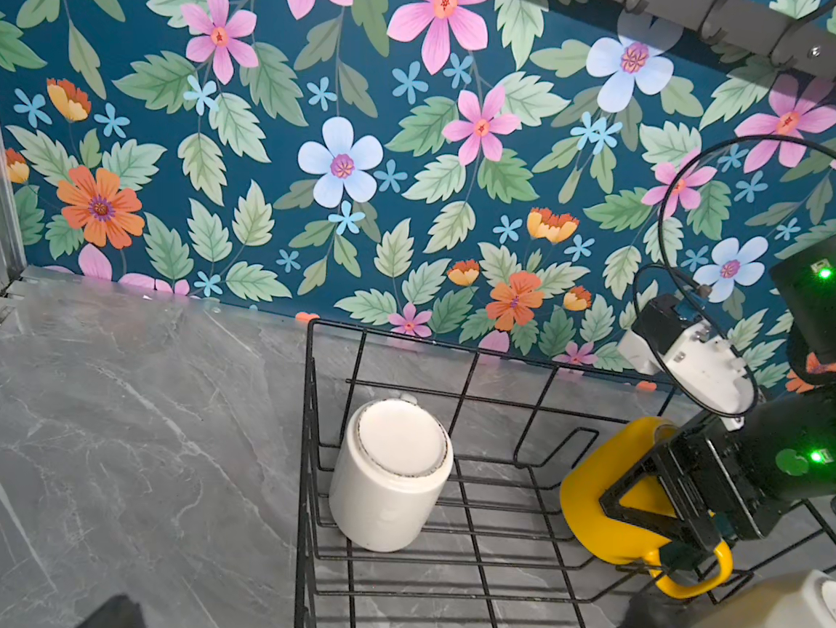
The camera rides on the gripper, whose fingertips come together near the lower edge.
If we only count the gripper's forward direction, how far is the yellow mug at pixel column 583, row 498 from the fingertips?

9.2 in

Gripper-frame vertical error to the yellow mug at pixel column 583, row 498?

Down 7.5 in

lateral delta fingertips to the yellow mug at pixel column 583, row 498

Right 6.1 in

